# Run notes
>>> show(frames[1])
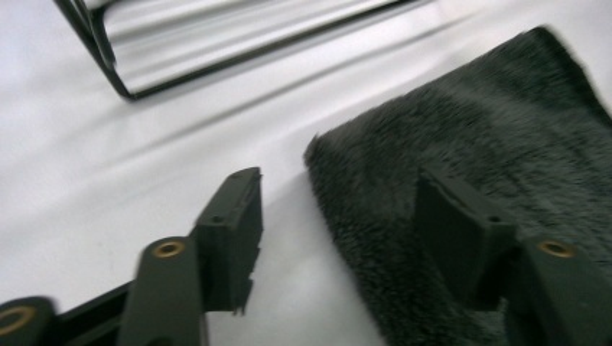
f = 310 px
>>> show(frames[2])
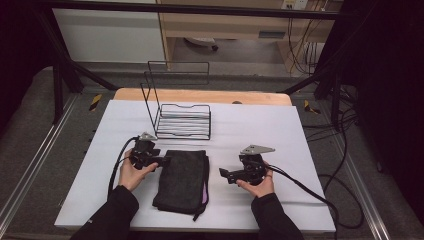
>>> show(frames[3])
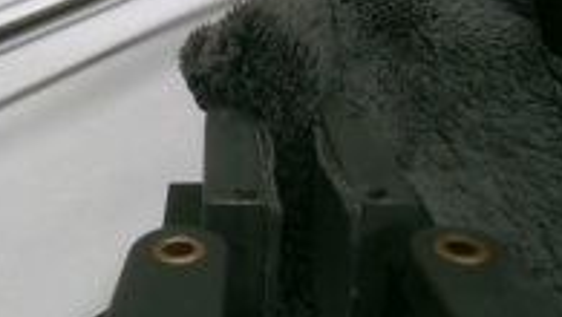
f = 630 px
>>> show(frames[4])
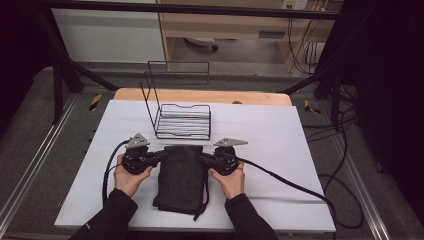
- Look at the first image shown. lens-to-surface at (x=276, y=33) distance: 164 mm
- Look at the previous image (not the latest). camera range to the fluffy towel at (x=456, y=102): 153 mm
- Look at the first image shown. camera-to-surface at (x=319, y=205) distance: 117 mm
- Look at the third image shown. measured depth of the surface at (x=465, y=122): 155 mm
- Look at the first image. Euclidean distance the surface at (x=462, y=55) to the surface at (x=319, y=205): 134 mm
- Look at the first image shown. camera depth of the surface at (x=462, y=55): 180 mm
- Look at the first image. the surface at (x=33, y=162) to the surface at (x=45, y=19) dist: 74 mm
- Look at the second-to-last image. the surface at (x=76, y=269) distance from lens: 170 mm
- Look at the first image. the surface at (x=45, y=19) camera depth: 143 mm
